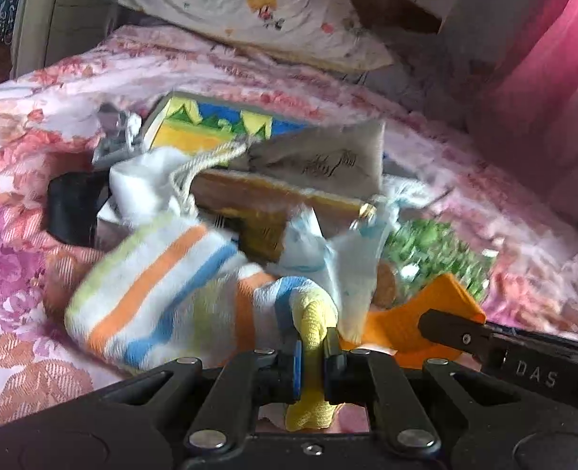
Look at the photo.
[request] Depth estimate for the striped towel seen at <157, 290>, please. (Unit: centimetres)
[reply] Maybe 18.0 cm.
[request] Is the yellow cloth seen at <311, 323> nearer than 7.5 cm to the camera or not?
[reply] No
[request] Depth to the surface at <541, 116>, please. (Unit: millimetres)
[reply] 1004 mm, roughly.
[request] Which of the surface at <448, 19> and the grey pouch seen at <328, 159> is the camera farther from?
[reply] The surface at <448, 19> is farther.
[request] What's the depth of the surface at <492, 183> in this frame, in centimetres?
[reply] Close to 88.6 cm.
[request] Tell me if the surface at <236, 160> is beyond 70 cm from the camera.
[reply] No
